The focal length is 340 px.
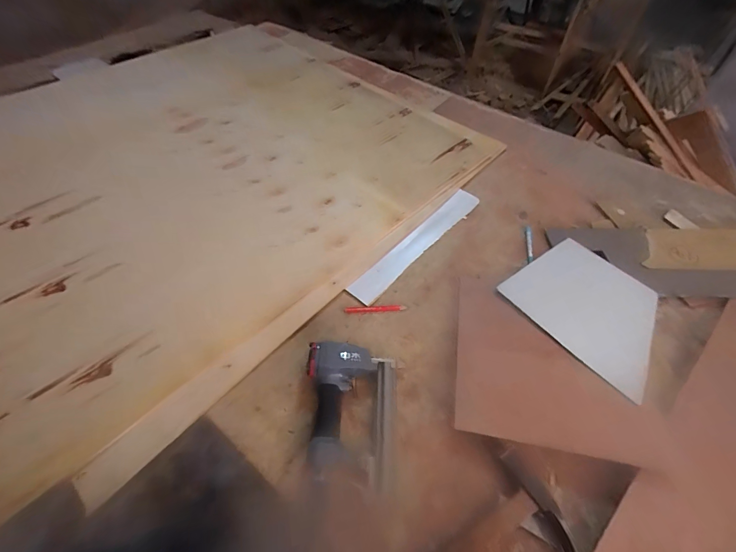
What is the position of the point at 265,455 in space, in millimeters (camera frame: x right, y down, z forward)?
(-164, 285, 540)

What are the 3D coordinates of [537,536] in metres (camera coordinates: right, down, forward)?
(0.219, 0.336, 0.439)

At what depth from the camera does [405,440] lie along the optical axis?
555mm

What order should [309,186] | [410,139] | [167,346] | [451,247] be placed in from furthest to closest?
[410,139] → [309,186] → [451,247] → [167,346]

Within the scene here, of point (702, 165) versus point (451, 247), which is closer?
point (451, 247)

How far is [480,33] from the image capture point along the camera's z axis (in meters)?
2.318

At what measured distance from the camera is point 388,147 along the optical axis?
1001 mm

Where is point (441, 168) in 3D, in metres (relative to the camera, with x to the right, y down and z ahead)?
(0.196, -0.288, 0.912)

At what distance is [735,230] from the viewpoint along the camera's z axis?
0.823 m

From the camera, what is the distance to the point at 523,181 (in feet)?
2.972

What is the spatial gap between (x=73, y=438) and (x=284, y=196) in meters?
0.609

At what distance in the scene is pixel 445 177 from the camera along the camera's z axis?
886mm

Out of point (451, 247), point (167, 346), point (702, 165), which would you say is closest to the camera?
point (167, 346)

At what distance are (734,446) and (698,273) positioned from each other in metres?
0.362

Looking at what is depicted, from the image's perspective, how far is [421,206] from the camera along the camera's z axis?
0.835 m

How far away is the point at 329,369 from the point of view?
560 millimetres

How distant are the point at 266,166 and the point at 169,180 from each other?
261mm

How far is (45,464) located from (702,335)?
1.163 meters

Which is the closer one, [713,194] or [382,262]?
[382,262]

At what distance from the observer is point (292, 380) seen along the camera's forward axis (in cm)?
59.5

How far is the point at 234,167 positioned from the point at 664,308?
106.5 centimetres

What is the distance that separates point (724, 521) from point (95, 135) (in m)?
1.922
